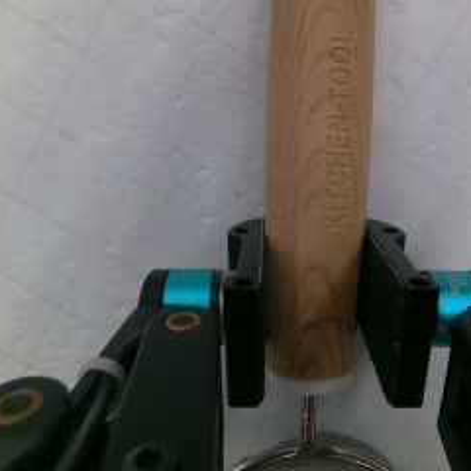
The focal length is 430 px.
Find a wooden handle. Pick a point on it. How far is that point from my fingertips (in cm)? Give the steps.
Where the fingertips would meet: pixel (307, 263), depth ≈ 11.4 cm
Wooden handle: pixel (320, 28), depth ≈ 7.2 cm
Ahead = object depth - fingertip depth = 7.2 - 11.4 = -4.2 cm
Right of the fingertips ≈ -0.1 cm
Down from the fingertips ≈ -4.3 cm
Total distance = √(ahead² + right² + down²) = √((-4.2)² + (-0.1)² + (-4.3)²) = 6.0 cm
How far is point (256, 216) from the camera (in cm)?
10.6
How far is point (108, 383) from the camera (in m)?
0.061
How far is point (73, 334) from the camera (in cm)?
11.2
